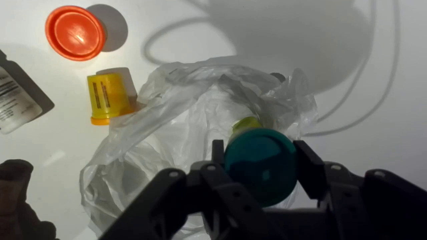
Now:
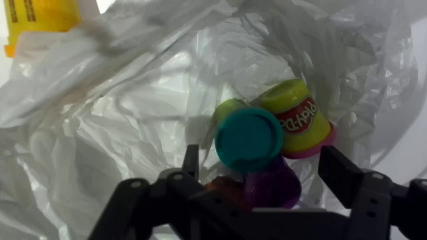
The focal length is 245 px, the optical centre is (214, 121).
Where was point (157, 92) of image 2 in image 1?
[169, 129]
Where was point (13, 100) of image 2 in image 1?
[112, 152]
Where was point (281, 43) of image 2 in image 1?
[242, 98]
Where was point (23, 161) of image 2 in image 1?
[105, 179]
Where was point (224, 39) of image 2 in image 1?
[208, 97]
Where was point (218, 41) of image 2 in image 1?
[205, 99]
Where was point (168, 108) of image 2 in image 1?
[177, 138]
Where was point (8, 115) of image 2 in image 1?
[110, 159]
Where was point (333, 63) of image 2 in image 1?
[270, 111]
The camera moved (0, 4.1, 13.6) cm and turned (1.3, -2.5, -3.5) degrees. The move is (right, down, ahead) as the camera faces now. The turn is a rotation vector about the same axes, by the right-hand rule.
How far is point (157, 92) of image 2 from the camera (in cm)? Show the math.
Match in image 1: (169, 129)
Lens distortion: small
With the camera's turn undone = (169, 129) rotated by (-1.3, 2.5, 3.5) degrees = (179, 132)
Shift in y = 132 - 92 = 40 px
Pixels from centre = 132 - 121 = 11 px
Depth = (focal length * move down - pixels from centre * move ahead) / shift = (245 * 4.1 - 11 * 13.6) / 40 = (1004.5 - 149.6) / 40 = 854.9 / 40 = 21.4 cm
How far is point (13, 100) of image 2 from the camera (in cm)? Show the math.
Match in image 1: (112, 152)
Lens distortion: small
With the camera's turn undone = (112, 152) rotated by (-1.3, 2.5, 3.5) degrees = (122, 151)
Shift in x = 122 - 13 = 109 px
Pixels from centre = 122 - 214 = -92 px
Depth = (focal length * move right - pixels from centre * move ahead) / shift = (245 * 0 - (-92) * 13.6) / 109 = (0 - (-1251.2)) / 109 = 1251.2 / 109 = 11.5 cm
